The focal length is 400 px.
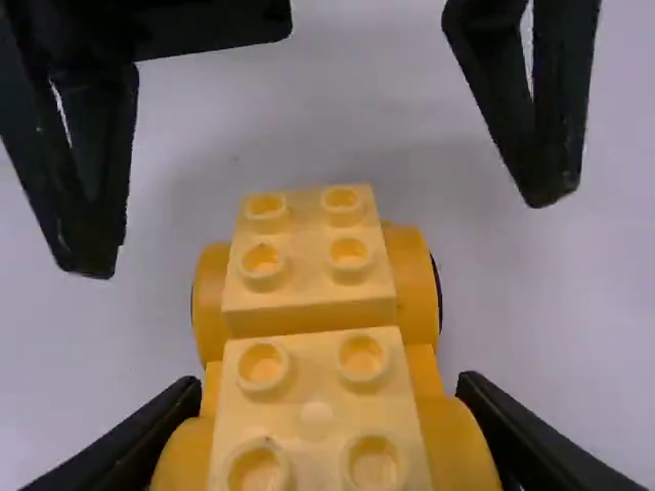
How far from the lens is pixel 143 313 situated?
130 mm

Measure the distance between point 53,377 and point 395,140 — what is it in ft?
0.503

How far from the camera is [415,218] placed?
0.146 m

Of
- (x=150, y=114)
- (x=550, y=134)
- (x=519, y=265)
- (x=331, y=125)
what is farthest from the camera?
(x=150, y=114)

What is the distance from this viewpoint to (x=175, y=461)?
0.214ft

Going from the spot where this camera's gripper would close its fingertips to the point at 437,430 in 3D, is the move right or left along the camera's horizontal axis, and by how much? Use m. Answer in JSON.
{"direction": "right", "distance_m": 0.018}

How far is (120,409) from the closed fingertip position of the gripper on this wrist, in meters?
0.061

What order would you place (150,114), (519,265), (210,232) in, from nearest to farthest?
(519,265) → (210,232) → (150,114)

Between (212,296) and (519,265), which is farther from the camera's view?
(519,265)

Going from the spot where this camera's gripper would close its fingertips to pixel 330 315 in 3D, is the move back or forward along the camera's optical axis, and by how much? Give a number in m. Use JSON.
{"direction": "back", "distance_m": 0.018}

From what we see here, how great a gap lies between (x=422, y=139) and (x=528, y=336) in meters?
0.098

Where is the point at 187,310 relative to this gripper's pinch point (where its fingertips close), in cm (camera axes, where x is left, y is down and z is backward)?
(4.6, -1.5, -3.5)

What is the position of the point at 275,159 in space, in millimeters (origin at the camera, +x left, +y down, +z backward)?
(23, -40, -177)

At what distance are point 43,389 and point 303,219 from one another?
94 mm

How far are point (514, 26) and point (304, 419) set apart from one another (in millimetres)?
119

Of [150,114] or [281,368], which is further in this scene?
[150,114]

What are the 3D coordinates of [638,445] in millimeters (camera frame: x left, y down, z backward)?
(-72, 46, -93)

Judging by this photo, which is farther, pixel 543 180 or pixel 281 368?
pixel 543 180

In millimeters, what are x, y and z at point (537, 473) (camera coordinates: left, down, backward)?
(-31, 33, -59)

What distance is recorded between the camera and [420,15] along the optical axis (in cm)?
26.5

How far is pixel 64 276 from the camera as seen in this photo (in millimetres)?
144

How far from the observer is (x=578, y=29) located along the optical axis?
0.255 ft

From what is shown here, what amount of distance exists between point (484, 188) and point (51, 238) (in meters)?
0.138

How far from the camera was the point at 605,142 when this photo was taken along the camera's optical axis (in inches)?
6.46

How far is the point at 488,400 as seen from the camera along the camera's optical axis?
77mm

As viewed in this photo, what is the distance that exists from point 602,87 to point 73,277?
9.65 inches

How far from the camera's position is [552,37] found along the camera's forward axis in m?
0.079
